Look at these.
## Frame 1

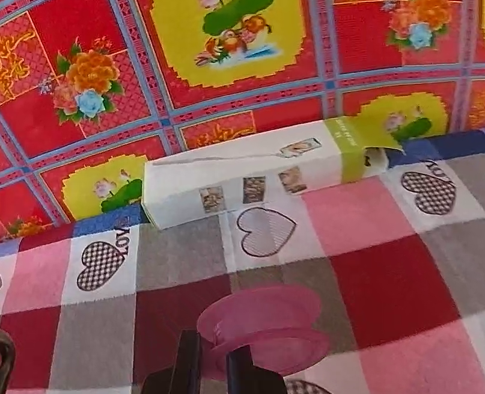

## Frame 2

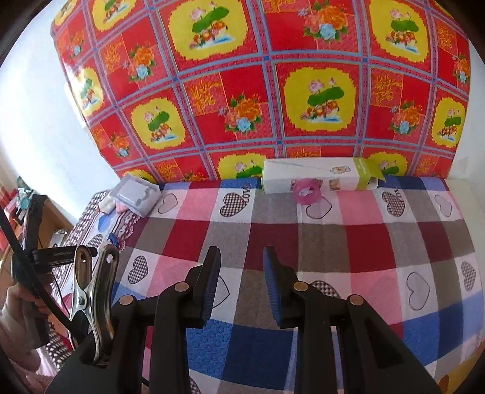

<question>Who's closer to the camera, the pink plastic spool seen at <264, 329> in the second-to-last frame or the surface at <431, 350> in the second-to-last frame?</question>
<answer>The pink plastic spool seen at <264, 329> in the second-to-last frame.</answer>
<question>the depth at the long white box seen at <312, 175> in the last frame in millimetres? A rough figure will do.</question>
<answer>About 295 mm.</answer>
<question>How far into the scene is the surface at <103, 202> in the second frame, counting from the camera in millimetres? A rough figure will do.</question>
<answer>About 446 mm.</answer>
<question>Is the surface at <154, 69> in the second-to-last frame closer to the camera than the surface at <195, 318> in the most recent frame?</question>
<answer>Nope.</answer>
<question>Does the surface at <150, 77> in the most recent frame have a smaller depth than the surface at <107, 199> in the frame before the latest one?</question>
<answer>Yep.</answer>
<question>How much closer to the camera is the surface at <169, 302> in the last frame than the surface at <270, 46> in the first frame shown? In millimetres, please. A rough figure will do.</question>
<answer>222 mm.</answer>
